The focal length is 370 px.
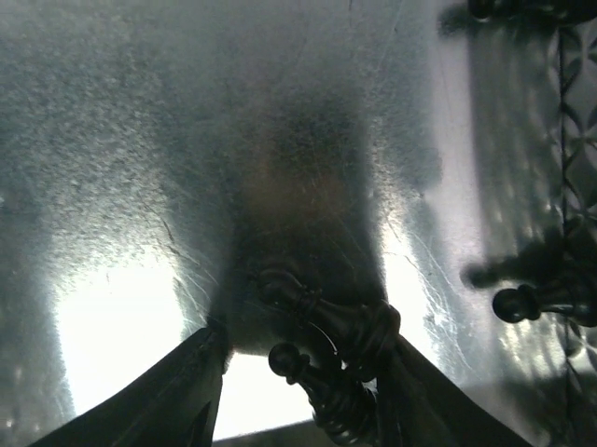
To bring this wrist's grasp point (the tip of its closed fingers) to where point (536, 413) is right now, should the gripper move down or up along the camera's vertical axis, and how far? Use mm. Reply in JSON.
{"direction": "down", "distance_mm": 23}

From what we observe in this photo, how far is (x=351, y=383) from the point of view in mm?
92

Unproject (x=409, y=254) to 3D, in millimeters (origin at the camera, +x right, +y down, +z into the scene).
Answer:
(29, 8, 93)

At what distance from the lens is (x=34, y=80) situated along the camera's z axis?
0.081 m

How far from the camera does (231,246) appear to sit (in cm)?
9.1

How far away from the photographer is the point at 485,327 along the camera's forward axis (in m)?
0.098

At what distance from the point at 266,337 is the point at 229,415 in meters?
0.028

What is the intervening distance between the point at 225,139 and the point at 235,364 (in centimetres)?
6.1

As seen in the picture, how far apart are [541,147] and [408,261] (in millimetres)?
42

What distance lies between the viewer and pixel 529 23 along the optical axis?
8.0 centimetres

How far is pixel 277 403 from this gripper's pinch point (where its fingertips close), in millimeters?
23

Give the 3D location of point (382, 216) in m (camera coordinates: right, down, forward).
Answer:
(0.021, -0.001, 0.091)

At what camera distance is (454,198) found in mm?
90

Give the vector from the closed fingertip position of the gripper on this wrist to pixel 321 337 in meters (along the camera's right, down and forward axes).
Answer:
(0.005, -0.003, -0.001)

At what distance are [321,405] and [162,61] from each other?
9.0 cm

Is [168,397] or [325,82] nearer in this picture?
[168,397]

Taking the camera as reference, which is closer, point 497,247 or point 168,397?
point 168,397

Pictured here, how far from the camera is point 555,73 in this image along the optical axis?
0.082 m

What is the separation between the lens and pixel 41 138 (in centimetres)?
8.4

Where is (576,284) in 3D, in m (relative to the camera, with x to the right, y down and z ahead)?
(0.065, 0.015, 0.084)

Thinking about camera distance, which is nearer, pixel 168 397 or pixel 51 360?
pixel 168 397

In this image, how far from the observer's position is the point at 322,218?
90 millimetres

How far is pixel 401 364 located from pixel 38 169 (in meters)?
0.093

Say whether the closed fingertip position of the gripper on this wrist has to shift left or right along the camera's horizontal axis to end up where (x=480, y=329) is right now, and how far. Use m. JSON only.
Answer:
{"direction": "right", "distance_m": 0.048}

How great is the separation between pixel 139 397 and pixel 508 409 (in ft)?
0.334
